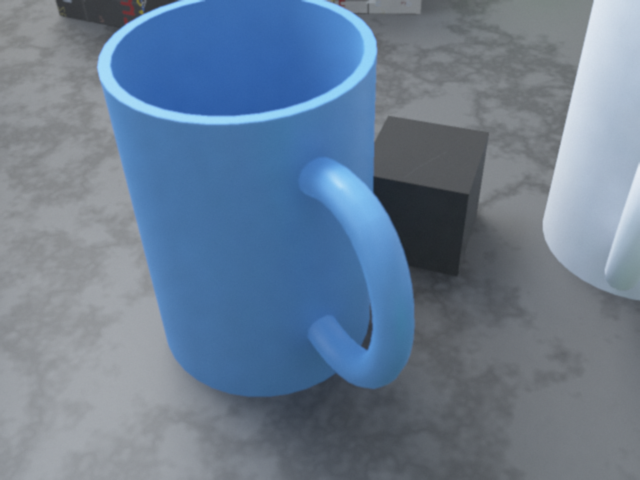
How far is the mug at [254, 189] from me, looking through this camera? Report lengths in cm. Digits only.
17.2
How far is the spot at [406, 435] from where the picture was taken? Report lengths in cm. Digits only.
21.4
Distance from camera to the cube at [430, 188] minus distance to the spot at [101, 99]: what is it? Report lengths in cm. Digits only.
-12.0
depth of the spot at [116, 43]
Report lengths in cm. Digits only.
18.9
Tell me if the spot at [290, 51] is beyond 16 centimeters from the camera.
Yes
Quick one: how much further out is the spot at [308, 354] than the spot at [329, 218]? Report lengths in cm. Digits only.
2.9
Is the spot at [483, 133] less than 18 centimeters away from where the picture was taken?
No
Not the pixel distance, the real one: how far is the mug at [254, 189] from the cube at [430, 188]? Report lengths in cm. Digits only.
8.6
